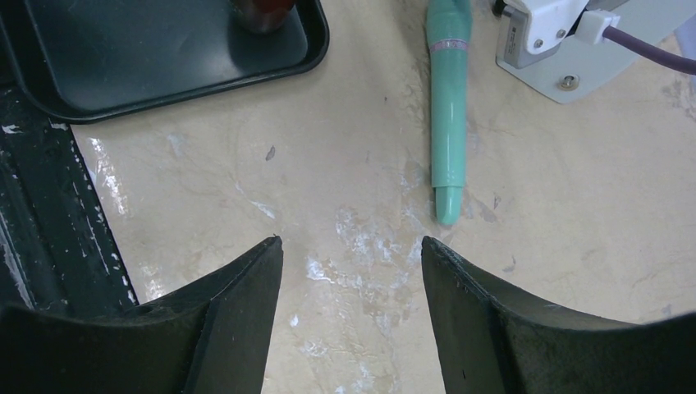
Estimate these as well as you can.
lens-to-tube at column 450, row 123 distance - 33.8 centimetres.
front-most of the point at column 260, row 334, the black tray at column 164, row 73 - The point at column 260, row 334.
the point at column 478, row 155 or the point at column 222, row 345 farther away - The point at column 478, row 155.
